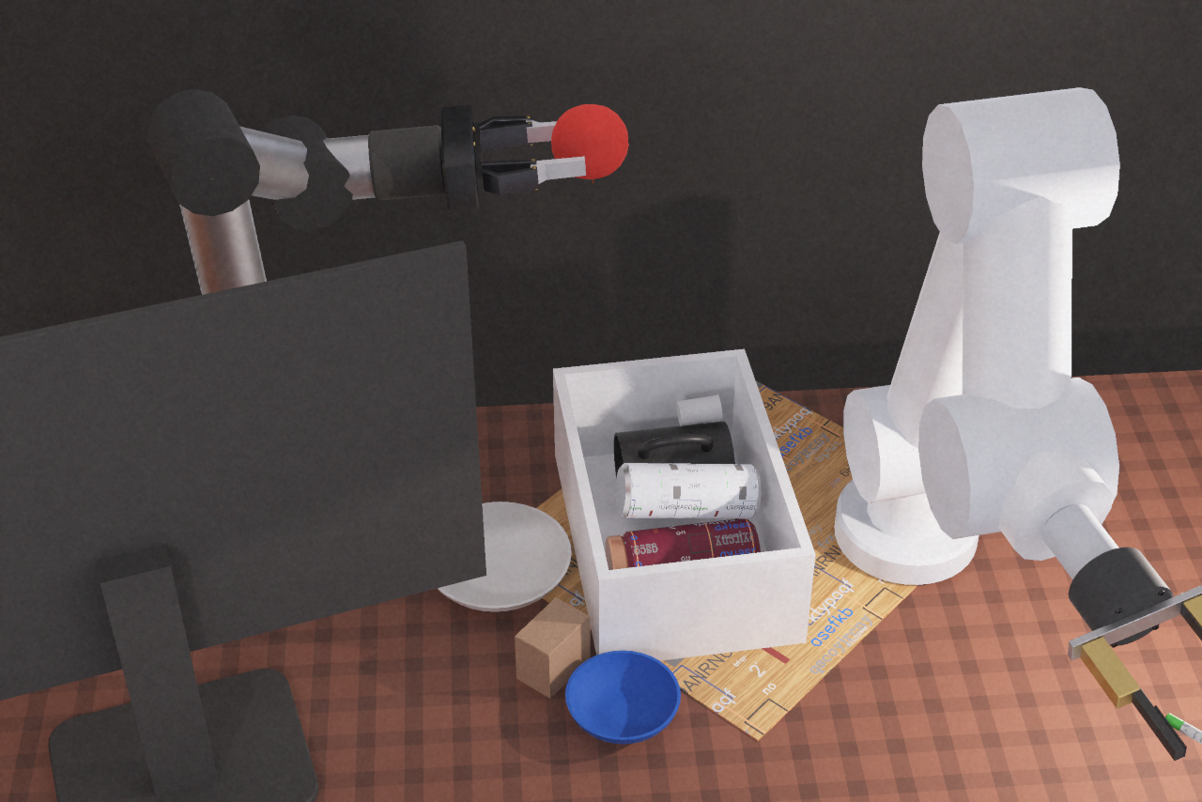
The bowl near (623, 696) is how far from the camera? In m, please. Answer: about 1.70 m
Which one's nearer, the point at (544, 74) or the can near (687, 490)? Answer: the can near (687, 490)
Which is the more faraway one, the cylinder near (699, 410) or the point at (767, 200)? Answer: the point at (767, 200)
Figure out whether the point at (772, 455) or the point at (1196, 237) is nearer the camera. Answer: the point at (772, 455)
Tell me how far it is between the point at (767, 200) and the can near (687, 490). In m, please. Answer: about 0.64 m
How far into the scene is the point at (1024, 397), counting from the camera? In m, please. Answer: about 1.38 m
